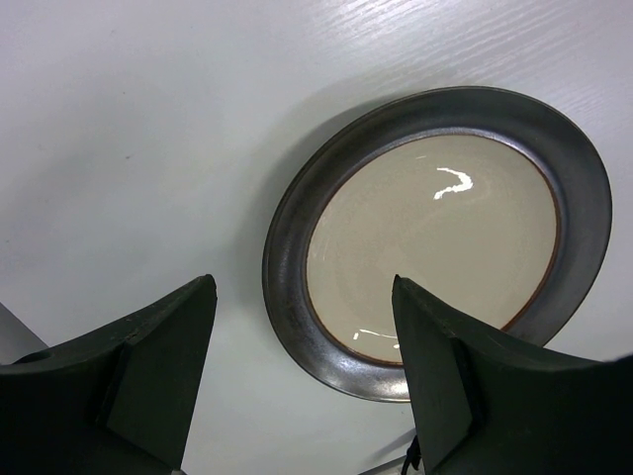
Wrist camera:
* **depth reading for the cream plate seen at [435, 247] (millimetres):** 257
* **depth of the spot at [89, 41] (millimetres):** 192
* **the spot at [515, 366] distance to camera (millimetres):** 62
